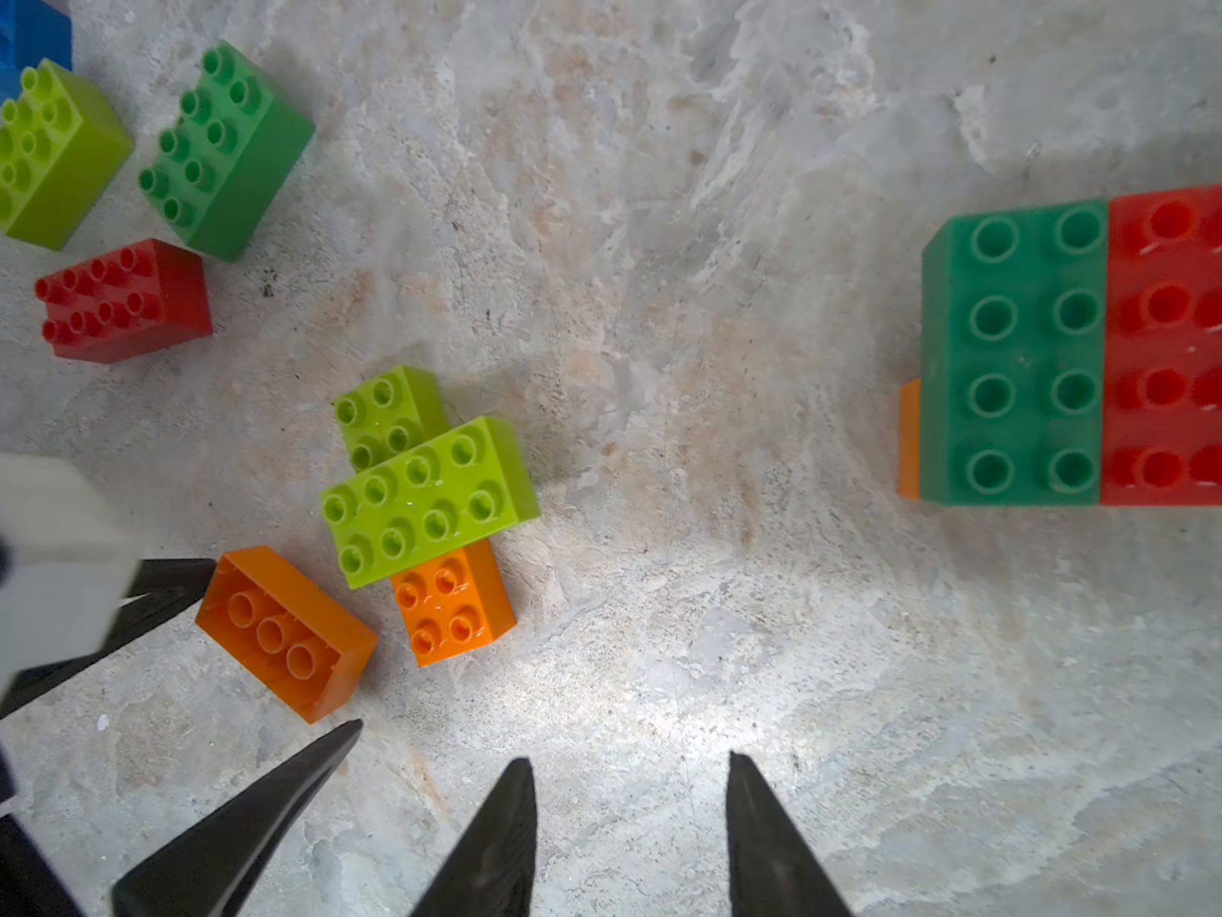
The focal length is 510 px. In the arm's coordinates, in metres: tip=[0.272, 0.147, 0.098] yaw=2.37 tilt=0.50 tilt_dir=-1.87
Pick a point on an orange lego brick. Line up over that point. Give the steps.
Orange lego brick: pixel (266, 613)
Going straight down, the gripper lands at: (690, 633)
Error right in the picture: about -0.154 m
Error up in the picture: about 0.004 m
Picture right, in the arm's axes = (cos(yaw), sin(yaw)) = (cos(2.37), sin(2.37)) = (-0.717, 0.697)
Picture up, in the arm's axes = (-sin(yaw), cos(yaw)) = (-0.697, -0.717)
Move = error right * picture right + error up * picture up = -0.154 * (-0.717, 0.697) + 0.004 * (-0.697, -0.717) = (0.108, -0.110) m
Target = tip + move = (0.272, 0.147) + (0.108, -0.110) = (0.380, 0.037) m
Distance to move = sqrt(0.108^2 + (-0.110)^2) = 0.154 m
Lined up to begin with (within 0.02 m)? 0.154 >= 0.02, so no
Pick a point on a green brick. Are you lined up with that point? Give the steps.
Green brick: pixel (1010, 269)
Going straight down, the gripper lands at: (690, 633)
Error right in the picture: about 0.078 m
Error up in the picture: about 0.096 m
Picture right, in the arm's axes = (cos(yaw), sin(yaw)) = (cos(2.37), sin(2.37)) = (-0.717, 0.697)
Picture up, in the arm's axes = (-sin(yaw), cos(yaw)) = (-0.697, -0.717)
Move = error right * picture right + error up * picture up = 0.078 * (-0.717, 0.697) + 0.096 * (-0.697, -0.717) = (-0.123, -0.014) m
Target = tip + move = (0.272, 0.147) + (-0.123, -0.014) = (0.149, 0.133) m
Distance to move = sqrt((-0.123)^2 + (-0.014)^2) = 0.124 m
Lined up (within 0.02 m)? 0.124 >= 0.02, so no
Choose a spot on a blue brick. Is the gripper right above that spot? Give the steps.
Blue brick: pixel (17, 33)
Going straight down, the gripper lands at: (690, 633)
Error right in the picture: about -0.291 m
Error up in the picture: about 0.230 m
Picture right, in the arm's axes = (cos(yaw), sin(yaw)) = (cos(2.37), sin(2.37)) = (-0.717, 0.697)
Picture up, in the arm's axes = (-sin(yaw), cos(yaw)) = (-0.697, -0.717)
Move = error right * picture right + error up * picture up = -0.291 * (-0.717, 0.697) + 0.230 * (-0.697, -0.717) = (0.048, -0.368) m
Target = tip + move = (0.272, 0.147) + (0.048, -0.368) = (0.320, -0.221) m
Distance to move = sqrt(0.048^2 + (-0.368)^2) = 0.371 m
Lined up (within 0.02 m)? 0.371 >= 0.02, so no
